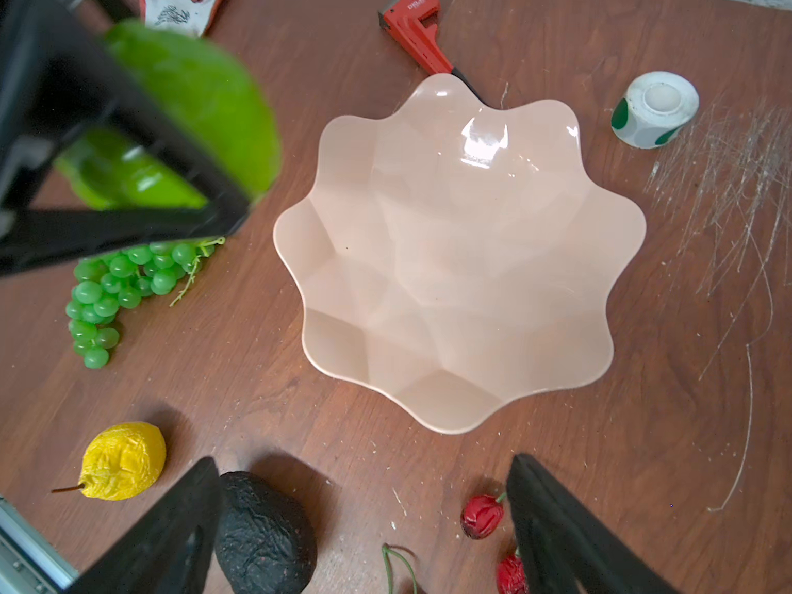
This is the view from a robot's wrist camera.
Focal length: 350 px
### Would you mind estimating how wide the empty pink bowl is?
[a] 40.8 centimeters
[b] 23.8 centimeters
[b]

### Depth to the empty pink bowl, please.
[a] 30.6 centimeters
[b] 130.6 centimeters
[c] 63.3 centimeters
[a]

